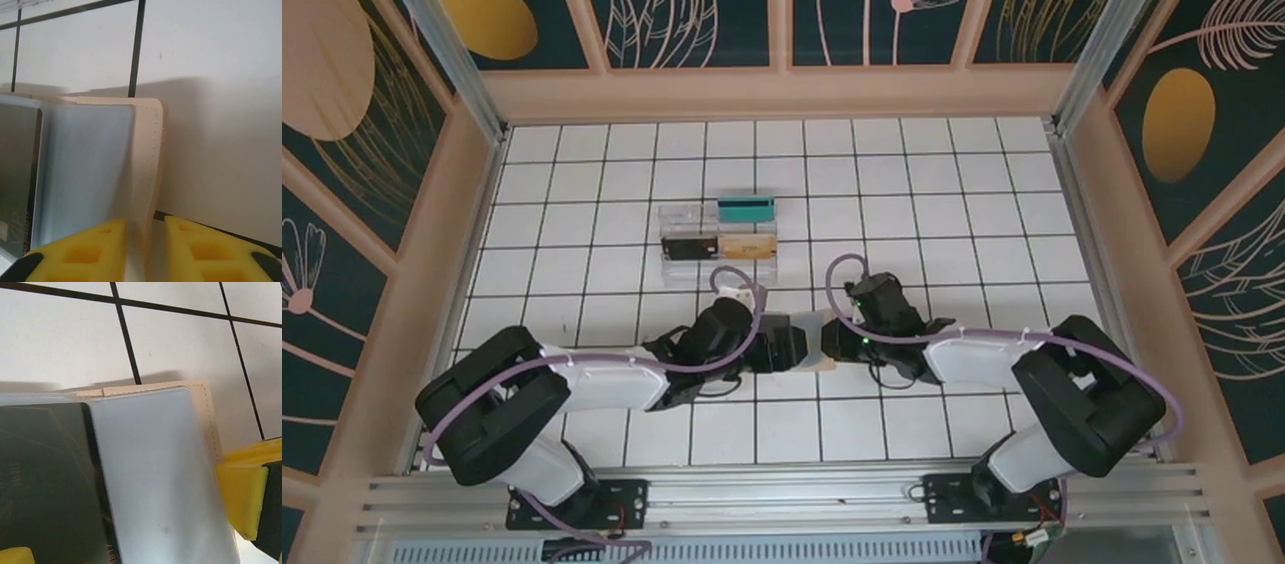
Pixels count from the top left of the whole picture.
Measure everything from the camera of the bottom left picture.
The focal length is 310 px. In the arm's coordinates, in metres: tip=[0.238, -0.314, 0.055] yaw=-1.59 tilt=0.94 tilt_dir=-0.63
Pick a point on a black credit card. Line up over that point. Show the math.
Black credit card: pixel (14, 512)
Spot straight below the gripper: (107, 556)
Offset right in the picture ≈ -0.035 m
Offset up in the picture ≈ 0.015 m
Picture right, in the arm's axes = (cos(yaw), sin(yaw)) = (cos(-1.59), sin(-1.59)) = (-0.019, -1.000)
Picture up, in the arm's axes = (-sin(yaw), cos(yaw)) = (1.000, -0.019)
Move = offset right · picture right + offset up · picture up = -0.035 · (-0.019, -1.000) + 0.015 · (1.000, -0.019) = (0.016, 0.035) m
Goal = tip + move = (0.238, -0.314) + (0.016, 0.035) = (0.254, -0.279) m
Distance to move = √(0.016² + 0.035²) = 0.038 m
Lined up before moving (within 0.02 m)? 0.038 ≥ 0.02, so no
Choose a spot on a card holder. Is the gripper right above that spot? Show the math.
Card holder: pixel (162, 496)
Spot straight below the gripper: (107, 556)
Offset right in the picture ≈ 0.027 m
Offset up in the picture ≈ 0.025 m
Picture right, in the arm's axes = (cos(yaw), sin(yaw)) = (cos(-1.59), sin(-1.59)) = (-0.019, -1.000)
Picture up, in the arm's axes = (-sin(yaw), cos(yaw)) = (1.000, -0.019)
Move = offset right · picture right + offset up · picture up = 0.027 · (-0.019, -1.000) + 0.025 · (1.000, -0.019) = (0.024, -0.027) m
Goal = tip + move = (0.238, -0.314) + (0.024, -0.027) = (0.262, -0.341) m
Distance to move = √(0.024² + (-0.027)²) = 0.036 m
Lined up (within 0.02 m)? 0.036 ≥ 0.02, so no
